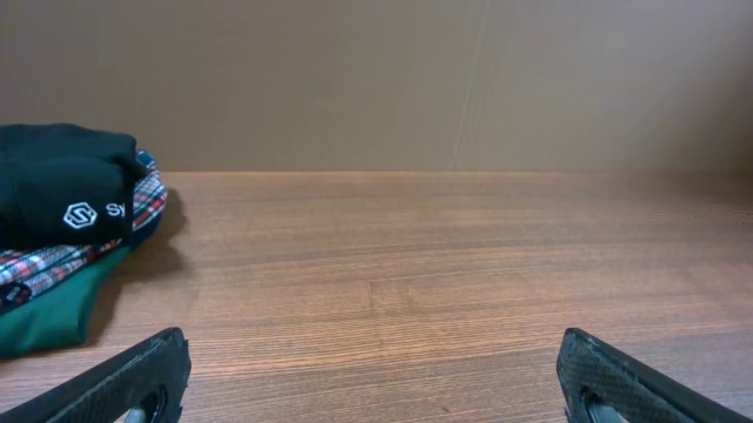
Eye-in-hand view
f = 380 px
The forward offset of the fabric at <45, 324> from the gripper's fingertips along the approach axis is 0.143 meters.
With respect to the gripper tips, the lateral displacement of the fabric at <45, 324> is 0.245 meters left.
Looking down the gripper's axis, the fingertips are behind the cloth at <72, 170> by 0.249 meters.
For alignment with the cloth at <72, 170>, the direction of travel is left.
